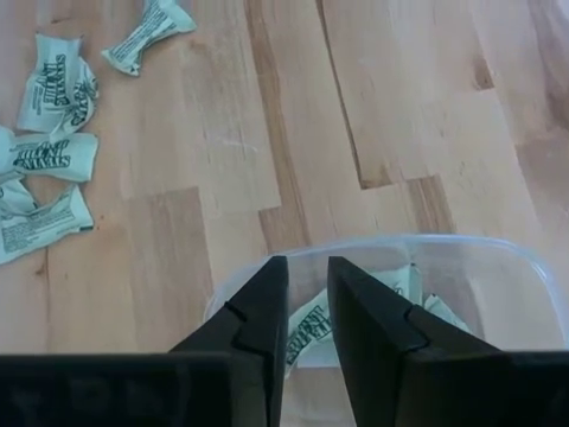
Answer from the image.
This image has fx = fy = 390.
> Distance, the point at [292, 336] to the point at [563, 317], in centimeters? Digits only.
13.6
> How far does the camera sit from the point at [117, 165], in centimeters? Digits only.
21.6
> Quick one: depth of the point at [138, 195], in centimeters? Digits only.
21.2
> Find how much deeper the point at [102, 225] is than the point at [409, 318] in this image. I need it in centimeters. Digits only.
13.9
> Need depth of the point at [292, 336] from the camera. I need it in centimeters. Digits only.
19.1
> Checking: how far is the point at [563, 317] from my camera right now, in centimeters? Digits only.
19.4
> What's the camera's distance to the point at [498, 203], in centimeters? Digits only.
20.6
